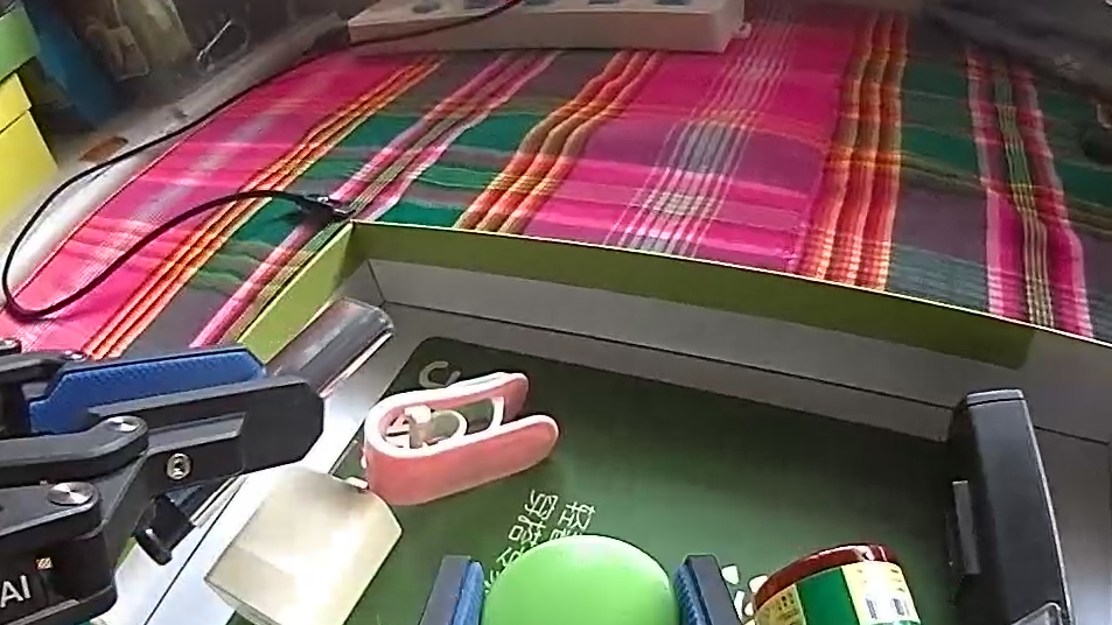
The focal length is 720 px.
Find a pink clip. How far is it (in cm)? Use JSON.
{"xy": [422, 449], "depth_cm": 16.2}
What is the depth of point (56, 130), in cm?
47.2
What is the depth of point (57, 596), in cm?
7.5
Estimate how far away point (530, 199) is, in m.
0.27
